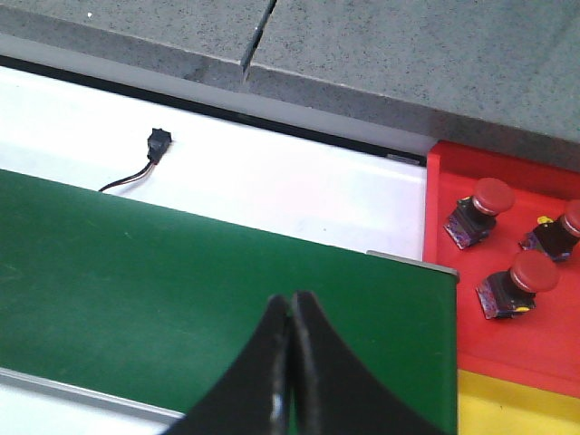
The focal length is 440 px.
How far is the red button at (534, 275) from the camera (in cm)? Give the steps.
Actual span ≈ 3.6 cm
Edge pixels: (534, 250), (534, 292)
Span in the image = 292 − 250 = 42 px
Distance = focal length × actual span / span in the image = 440 × 3.6 / 42 = 37.7 cm
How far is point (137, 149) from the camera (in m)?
0.493
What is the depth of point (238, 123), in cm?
53.2
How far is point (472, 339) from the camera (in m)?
0.407
